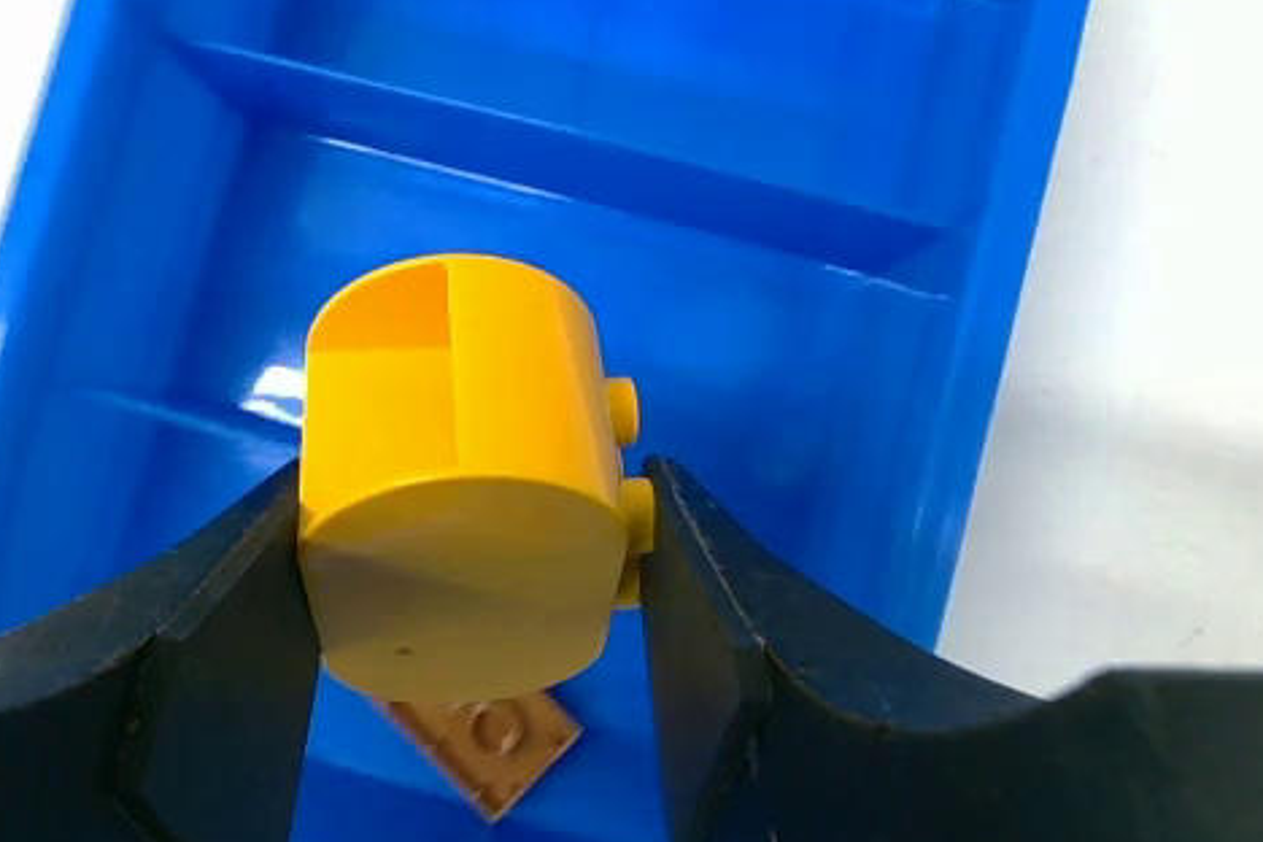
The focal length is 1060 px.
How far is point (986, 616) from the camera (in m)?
0.274
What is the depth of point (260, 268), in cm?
28.9
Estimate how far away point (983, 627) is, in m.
0.274
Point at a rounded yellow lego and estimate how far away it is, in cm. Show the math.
Pixel: (457, 473)
Edges: (300, 480), (624, 480)
Span in the image = 624 - 300 = 324 px
Physical span ~ 3.7 cm
Distance = focal length * physical span / span in the image = 1060 * 3.7 / 324 = 12.1 cm
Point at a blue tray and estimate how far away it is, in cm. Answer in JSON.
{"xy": [14, 357], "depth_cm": 21.1}
